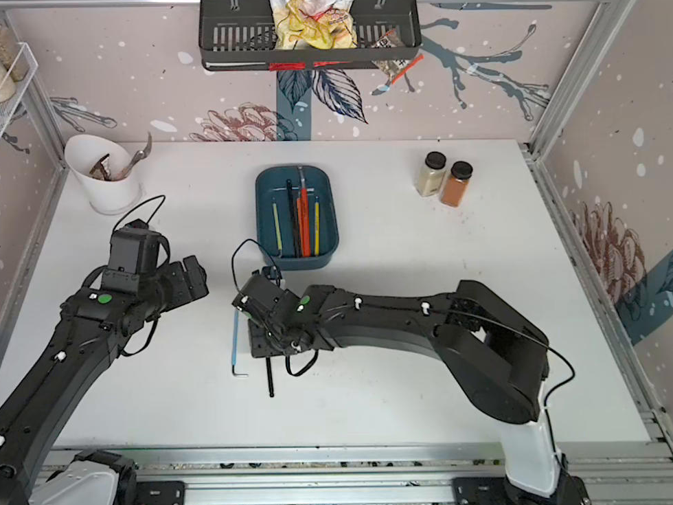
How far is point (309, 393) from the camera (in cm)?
86.4
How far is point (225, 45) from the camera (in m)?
0.948
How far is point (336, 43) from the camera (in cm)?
89.7
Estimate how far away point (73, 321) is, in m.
0.563
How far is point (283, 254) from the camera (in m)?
1.035
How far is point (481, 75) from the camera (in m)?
1.161
